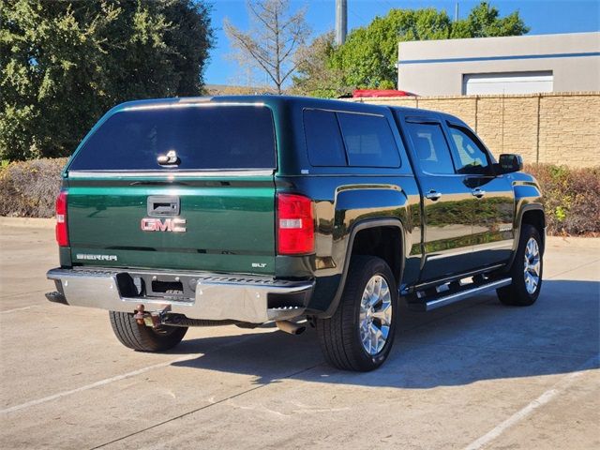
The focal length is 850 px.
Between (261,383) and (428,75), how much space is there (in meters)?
35.8

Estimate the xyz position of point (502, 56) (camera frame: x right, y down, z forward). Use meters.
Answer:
(9.35, -7.76, 39.22)

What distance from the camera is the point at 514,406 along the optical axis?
18.4 ft

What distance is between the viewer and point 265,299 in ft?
18.1

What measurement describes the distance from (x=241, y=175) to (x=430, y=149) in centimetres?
261

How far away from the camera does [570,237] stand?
14867 mm

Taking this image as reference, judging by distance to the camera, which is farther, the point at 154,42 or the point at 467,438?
the point at 154,42

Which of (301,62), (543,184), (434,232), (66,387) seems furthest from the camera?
(301,62)

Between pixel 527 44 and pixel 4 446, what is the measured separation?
37180 millimetres

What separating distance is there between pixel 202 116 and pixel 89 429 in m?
2.35

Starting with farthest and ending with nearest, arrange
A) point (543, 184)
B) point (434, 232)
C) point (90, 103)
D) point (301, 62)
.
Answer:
point (301, 62) > point (90, 103) > point (543, 184) > point (434, 232)

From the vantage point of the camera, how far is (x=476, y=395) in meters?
5.87

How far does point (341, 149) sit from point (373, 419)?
2103 mm

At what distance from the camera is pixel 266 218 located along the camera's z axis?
223 inches

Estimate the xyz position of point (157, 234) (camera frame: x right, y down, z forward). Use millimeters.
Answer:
(-1005, 70, 6023)

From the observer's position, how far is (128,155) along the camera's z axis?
20.9 feet

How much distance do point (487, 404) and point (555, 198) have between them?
10.4m

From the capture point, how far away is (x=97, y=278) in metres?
6.08

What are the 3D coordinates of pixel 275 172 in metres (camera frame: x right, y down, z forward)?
(-0.17, -0.35, 5.70)

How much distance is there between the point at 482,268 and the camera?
8.57 metres

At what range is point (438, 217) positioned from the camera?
754 centimetres

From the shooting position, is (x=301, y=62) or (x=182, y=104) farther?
(x=301, y=62)

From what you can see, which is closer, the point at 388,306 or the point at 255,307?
the point at 255,307
